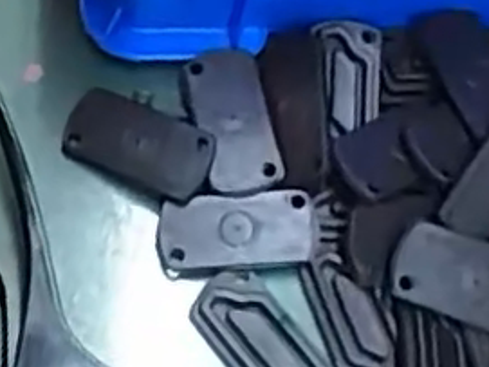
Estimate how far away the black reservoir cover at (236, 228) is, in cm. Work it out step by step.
Opposite edges: (156, 240), (314, 223)
Real size: about 5.0 cm
Size in the image = sqrt((314 - 156)^2 + (240 - 223)^2) = 159 px
Focal length: about 1040 px
Distance = focal length * real size / size in the image = 1040 * 5.0 / 159 = 32.7 cm
